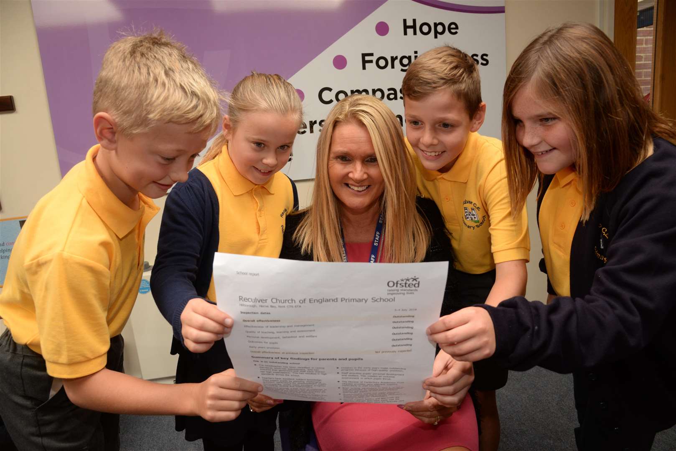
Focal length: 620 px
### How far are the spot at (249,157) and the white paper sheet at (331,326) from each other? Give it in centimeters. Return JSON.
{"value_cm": 47}

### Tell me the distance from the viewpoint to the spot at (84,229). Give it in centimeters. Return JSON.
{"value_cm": 84}

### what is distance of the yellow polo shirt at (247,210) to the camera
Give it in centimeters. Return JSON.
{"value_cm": 117}

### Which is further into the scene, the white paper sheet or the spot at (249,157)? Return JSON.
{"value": "spot at (249,157)"}

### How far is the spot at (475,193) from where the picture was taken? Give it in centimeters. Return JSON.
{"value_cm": 122}

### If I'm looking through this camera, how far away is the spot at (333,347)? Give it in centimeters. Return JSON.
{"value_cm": 84}

